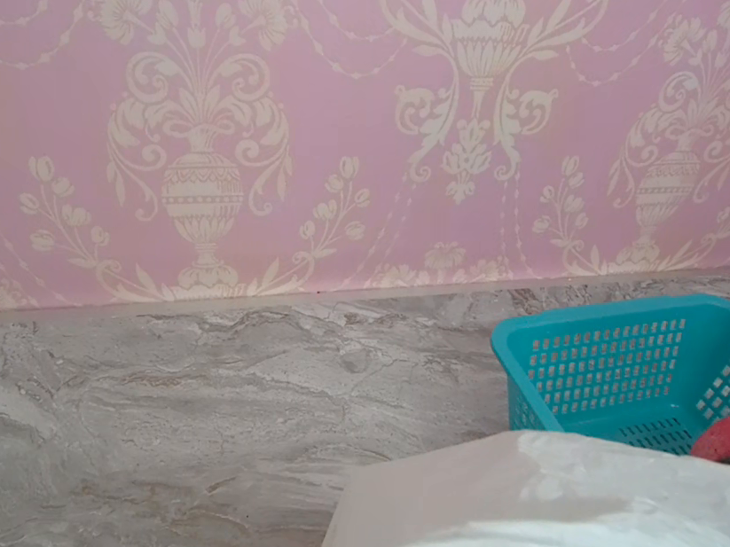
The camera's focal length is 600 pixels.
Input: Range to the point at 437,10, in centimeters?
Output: 56.3 centimeters
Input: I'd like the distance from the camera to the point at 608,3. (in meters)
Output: 0.598 meters
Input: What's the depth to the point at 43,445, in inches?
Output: 19.2 inches
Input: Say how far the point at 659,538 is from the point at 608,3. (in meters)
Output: 0.597 meters
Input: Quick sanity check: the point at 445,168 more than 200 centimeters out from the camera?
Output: no
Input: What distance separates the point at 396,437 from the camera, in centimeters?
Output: 53.2 centimeters
